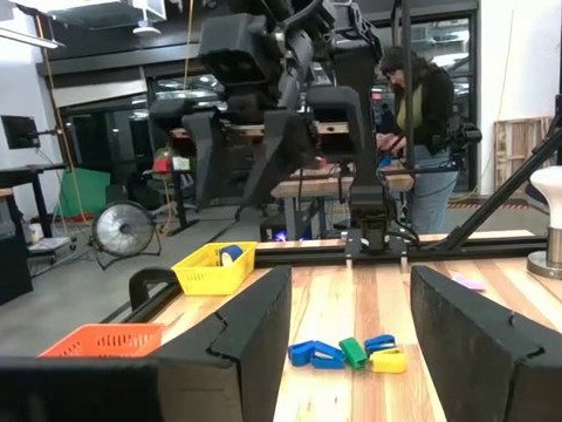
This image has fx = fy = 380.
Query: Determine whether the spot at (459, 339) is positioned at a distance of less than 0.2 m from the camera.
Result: yes
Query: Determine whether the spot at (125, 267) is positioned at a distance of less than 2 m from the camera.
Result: no
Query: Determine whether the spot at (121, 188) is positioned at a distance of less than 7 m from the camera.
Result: yes
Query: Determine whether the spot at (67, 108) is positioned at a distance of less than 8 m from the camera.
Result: yes
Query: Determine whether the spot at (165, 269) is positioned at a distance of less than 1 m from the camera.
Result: yes
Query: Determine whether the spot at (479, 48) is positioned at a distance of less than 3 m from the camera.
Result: no
